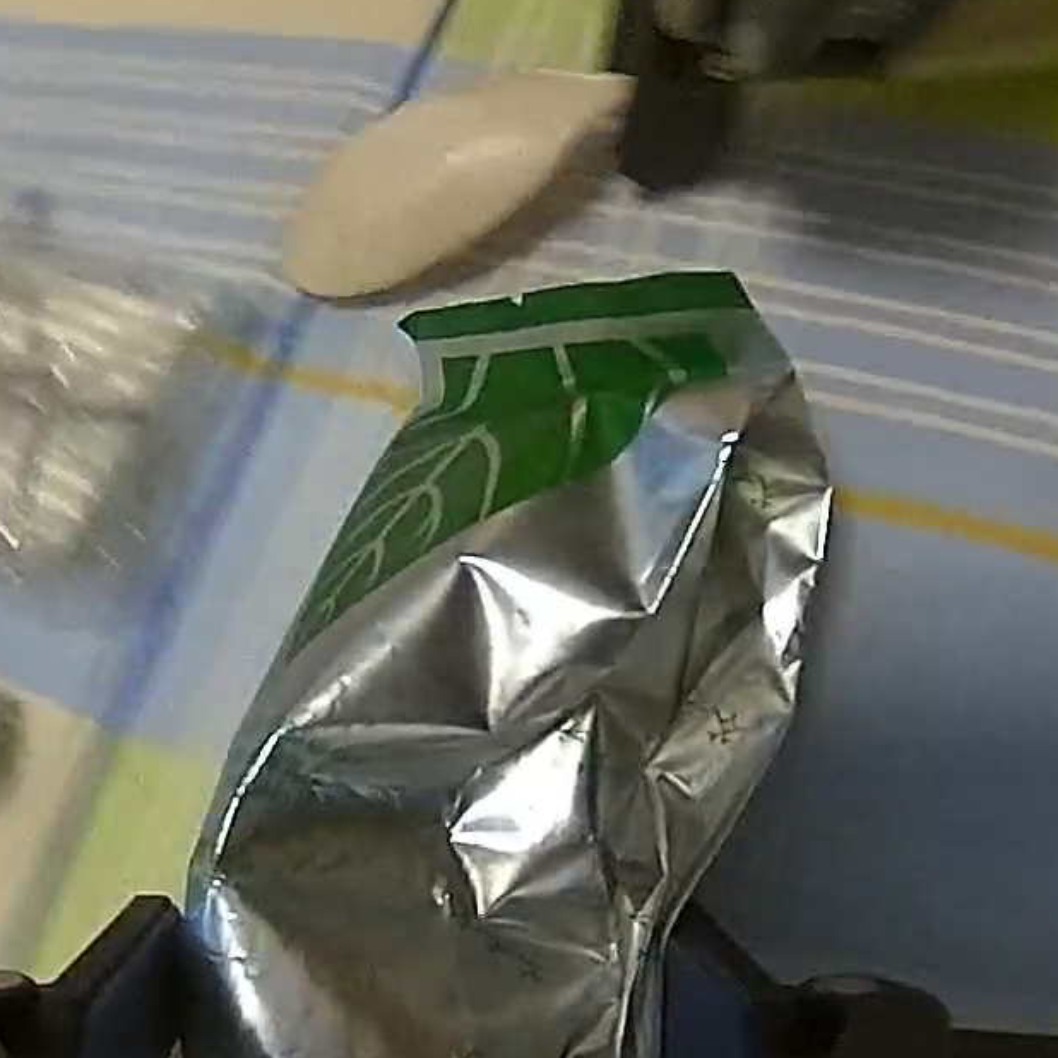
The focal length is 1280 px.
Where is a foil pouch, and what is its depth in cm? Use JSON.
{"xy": [528, 695], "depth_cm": 12.5}
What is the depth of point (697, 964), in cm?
11.8
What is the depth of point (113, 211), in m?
0.25
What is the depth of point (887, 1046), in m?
0.09
